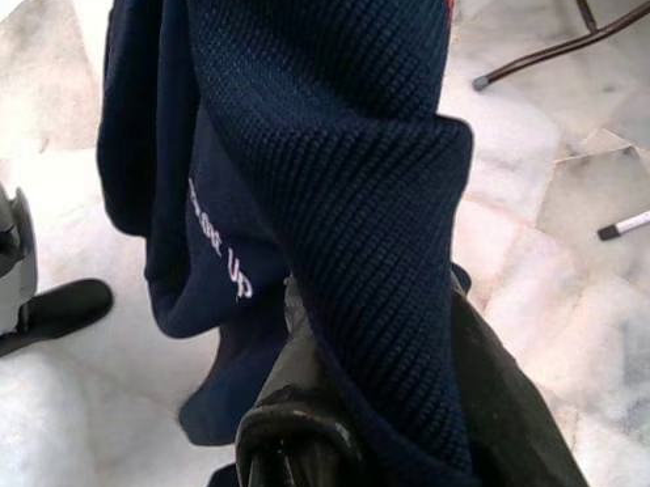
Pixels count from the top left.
Would you say pixel (8, 468) is behind pixel (257, 33), depth-wise, from the camera's view?

Yes.

How far does pixel (613, 297) lie from the point of view of this shot? In millimeters, please. Digits only.

947

Please estimate how far pixel (330, 84) lies from pixel (536, 50). In millimeters, please. Digits only.

1239

Camera-to-pixel (330, 84) range? In millimeters, please. Digits only.

60

